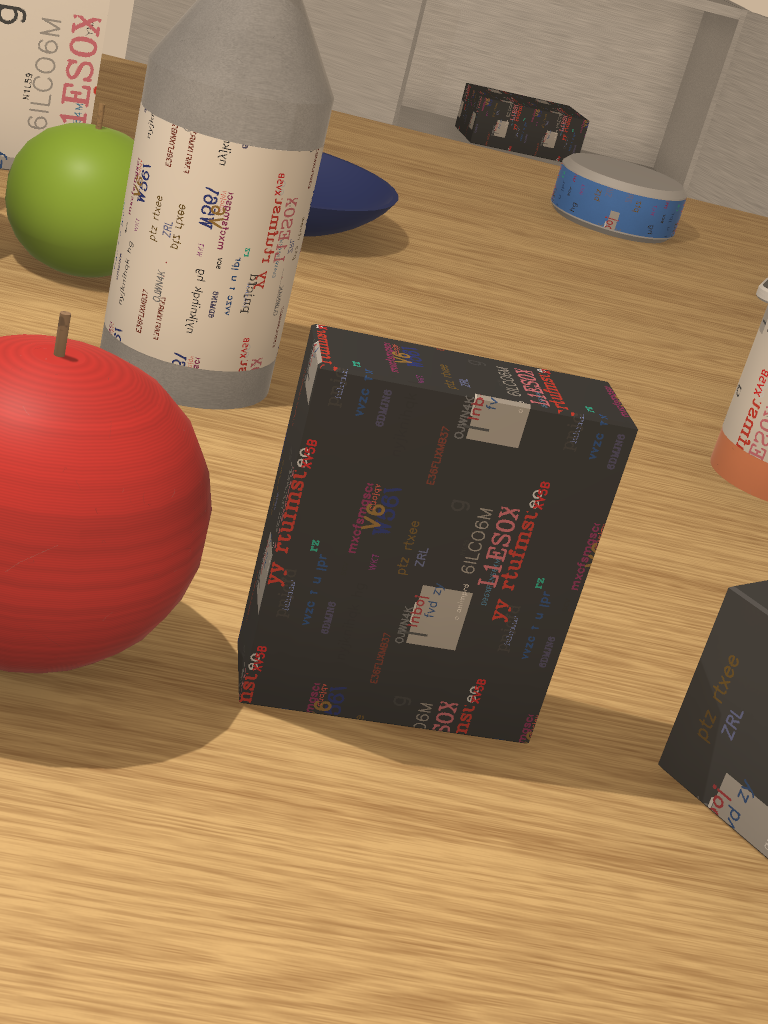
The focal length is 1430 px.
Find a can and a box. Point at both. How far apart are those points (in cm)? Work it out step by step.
Can: at (618, 198), depth ≈ 90.8 cm
Box: at (428, 535), depth ≈ 33.8 cm
Offset across the image ≈ 24.6 cm
Depth offset = 90.8 - 33.8 = 57.0 cm
Straight-line distance = √(offset across the image² + depth offset²) = √(24.6² + 57.0²) = 62.1 cm
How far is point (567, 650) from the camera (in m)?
0.42
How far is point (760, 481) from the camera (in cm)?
56.6
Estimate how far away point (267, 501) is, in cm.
45.9
